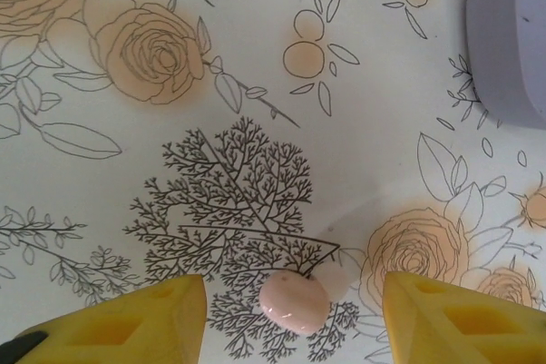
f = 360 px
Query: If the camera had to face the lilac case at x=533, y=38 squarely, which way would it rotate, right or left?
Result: right
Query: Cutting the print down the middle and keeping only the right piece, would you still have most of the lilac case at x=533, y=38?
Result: yes
